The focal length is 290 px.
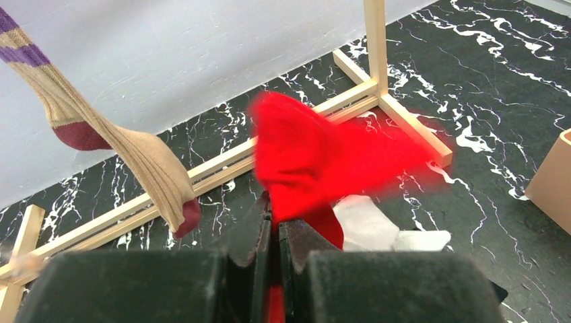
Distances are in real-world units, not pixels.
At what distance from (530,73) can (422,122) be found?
0.151m

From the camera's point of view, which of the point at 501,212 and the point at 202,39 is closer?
the point at 501,212

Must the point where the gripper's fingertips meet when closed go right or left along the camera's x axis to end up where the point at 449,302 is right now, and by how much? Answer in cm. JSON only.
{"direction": "right", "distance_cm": 2.0}

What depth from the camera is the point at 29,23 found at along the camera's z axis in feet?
1.271

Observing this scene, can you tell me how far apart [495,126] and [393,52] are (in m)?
0.205

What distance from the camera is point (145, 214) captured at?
410mm

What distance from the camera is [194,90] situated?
0.514 metres

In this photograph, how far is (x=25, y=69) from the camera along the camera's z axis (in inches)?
7.19

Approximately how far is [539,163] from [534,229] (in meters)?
0.077

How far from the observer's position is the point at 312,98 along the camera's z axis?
473mm

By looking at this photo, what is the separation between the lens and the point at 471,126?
35.2cm

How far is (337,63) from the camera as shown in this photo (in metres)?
0.497

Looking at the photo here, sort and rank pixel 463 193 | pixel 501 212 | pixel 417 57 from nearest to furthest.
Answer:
1. pixel 501 212
2. pixel 463 193
3. pixel 417 57

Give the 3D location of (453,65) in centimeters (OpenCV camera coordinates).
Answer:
(25.3, -14.4, 42.1)

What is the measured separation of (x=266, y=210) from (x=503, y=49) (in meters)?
0.472

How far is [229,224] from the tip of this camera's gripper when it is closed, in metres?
0.245

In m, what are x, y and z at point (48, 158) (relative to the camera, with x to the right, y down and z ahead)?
(-0.422, -0.011, 0.522)

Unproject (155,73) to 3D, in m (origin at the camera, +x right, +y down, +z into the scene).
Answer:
(-0.206, -0.150, 0.477)

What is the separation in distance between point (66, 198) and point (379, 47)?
0.567 meters

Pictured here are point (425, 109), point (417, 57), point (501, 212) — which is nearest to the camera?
point (501, 212)

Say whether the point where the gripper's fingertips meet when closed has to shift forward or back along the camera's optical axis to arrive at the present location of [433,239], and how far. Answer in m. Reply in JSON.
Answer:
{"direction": "forward", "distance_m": 0.090}

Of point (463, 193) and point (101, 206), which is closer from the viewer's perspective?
point (463, 193)

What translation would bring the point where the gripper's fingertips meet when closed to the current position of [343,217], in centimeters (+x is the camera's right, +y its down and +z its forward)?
(6.1, 3.1, 11.7)

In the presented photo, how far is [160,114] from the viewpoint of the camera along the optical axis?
52.6 centimetres

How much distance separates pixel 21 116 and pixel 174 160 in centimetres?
34.8

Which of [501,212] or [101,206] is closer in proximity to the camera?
[501,212]

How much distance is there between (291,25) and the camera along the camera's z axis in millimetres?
485
